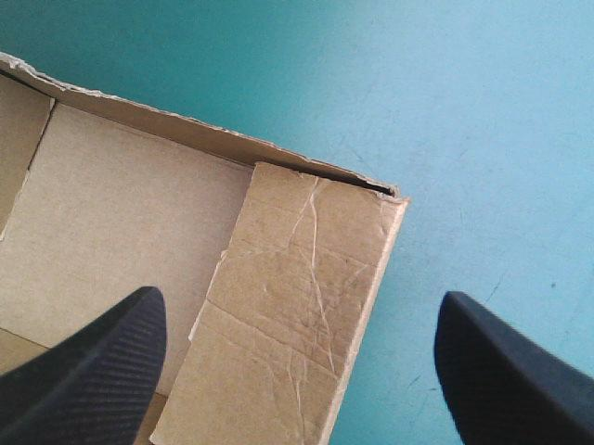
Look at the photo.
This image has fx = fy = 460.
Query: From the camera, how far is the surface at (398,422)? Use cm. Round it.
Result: 32 centimeters
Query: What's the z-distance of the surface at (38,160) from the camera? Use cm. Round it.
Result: 35 centimeters
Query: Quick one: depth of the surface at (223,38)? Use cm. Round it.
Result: 36 centimeters
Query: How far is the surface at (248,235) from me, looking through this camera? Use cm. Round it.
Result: 26 centimeters
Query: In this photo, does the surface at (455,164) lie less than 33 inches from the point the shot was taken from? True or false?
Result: true
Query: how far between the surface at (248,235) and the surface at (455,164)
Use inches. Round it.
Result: 7 inches
